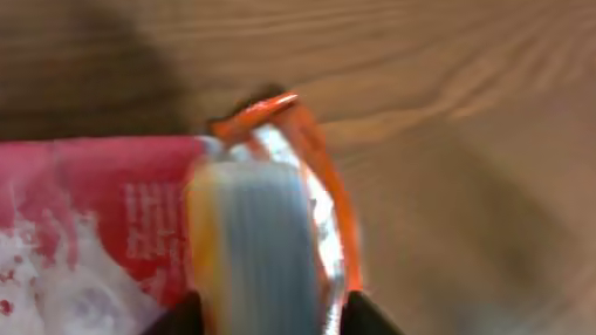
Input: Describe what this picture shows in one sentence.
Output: A blurry close-up shows a pinkish-red and white packet-like item, an orange item with white markings, and a pale grey and yellow object in front of them, over a brown wood-grained surface.
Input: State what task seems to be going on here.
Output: A gripper seems to be handling or reaching for packaged items.
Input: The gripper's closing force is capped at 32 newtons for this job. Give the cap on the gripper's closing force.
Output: The closing force is capped at 32 newtons.
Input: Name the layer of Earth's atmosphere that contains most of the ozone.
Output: The stratosphere
Input: Depth estimate for the point at pixel (326, 175), please. (Unit: millimeters) No need to be exact.
Output: approx. 210 millimetres
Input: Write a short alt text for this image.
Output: Blurry close-up of colourful packet-like items above a wood-grained surface.
